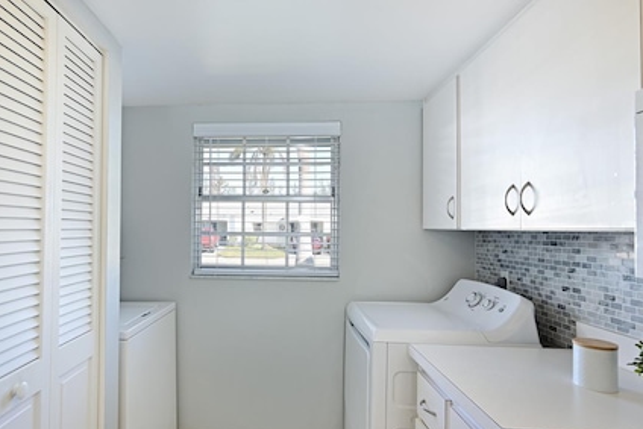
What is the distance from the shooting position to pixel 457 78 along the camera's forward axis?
86.1 inches

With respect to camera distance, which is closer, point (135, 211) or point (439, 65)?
point (439, 65)

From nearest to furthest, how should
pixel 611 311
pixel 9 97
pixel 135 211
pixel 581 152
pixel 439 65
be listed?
pixel 9 97 < pixel 581 152 < pixel 611 311 < pixel 439 65 < pixel 135 211

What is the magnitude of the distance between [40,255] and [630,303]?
1.99 meters

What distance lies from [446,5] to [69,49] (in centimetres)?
135

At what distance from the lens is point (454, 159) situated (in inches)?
87.2

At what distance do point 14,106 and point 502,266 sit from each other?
239 centimetres

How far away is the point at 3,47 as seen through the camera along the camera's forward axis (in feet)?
3.32

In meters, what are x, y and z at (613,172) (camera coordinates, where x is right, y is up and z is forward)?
(0.74, 0.11, 1.21)

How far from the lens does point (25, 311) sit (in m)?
1.10

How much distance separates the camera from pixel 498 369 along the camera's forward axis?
147 centimetres

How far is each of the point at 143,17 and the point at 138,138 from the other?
123cm

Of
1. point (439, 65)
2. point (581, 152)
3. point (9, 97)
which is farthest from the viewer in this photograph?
point (439, 65)

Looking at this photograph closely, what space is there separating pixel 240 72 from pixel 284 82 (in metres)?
0.28

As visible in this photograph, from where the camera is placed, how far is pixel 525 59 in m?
1.60

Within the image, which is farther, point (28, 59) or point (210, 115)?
point (210, 115)

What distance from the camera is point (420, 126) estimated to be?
277 centimetres

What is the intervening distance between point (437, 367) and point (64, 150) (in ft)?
4.88

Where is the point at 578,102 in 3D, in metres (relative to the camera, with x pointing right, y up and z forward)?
(0.72, 0.32, 1.33)

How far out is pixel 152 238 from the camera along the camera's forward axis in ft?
8.50

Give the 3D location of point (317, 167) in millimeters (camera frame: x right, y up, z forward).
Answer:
(-48, 305, 2743)

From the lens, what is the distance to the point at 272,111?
2692 mm
